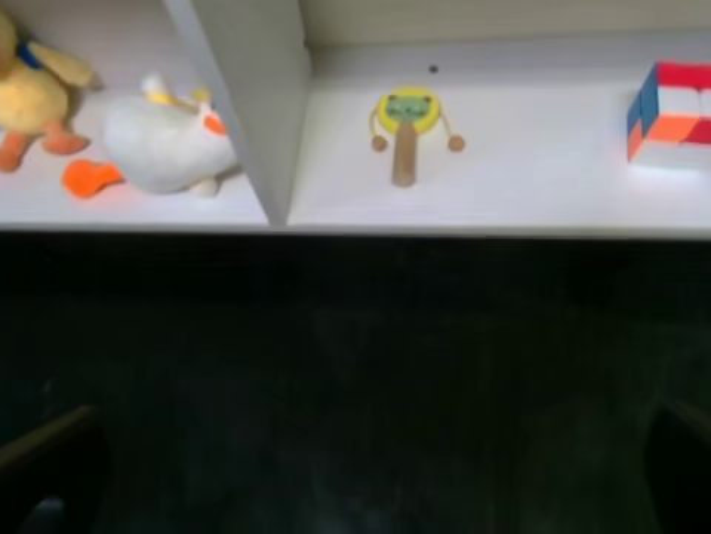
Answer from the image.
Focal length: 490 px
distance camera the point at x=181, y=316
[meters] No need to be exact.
0.44
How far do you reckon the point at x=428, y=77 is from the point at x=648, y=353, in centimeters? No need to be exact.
29
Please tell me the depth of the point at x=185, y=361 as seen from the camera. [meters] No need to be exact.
0.42
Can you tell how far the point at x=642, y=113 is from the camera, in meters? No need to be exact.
0.35
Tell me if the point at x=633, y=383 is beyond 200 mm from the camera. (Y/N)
Y
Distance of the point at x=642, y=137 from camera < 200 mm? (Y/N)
N
